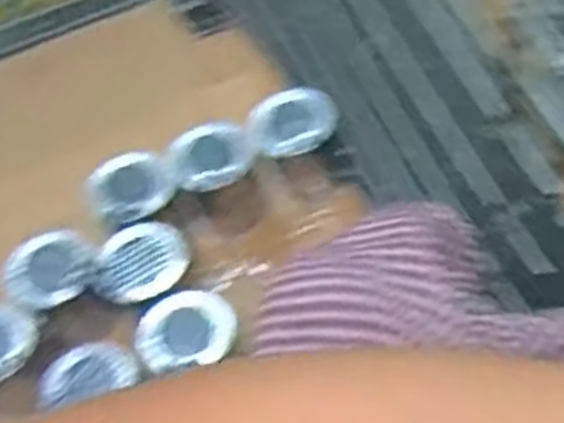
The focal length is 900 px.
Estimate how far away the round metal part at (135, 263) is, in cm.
94.9
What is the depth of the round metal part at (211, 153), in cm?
99.7
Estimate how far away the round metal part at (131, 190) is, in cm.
98.4
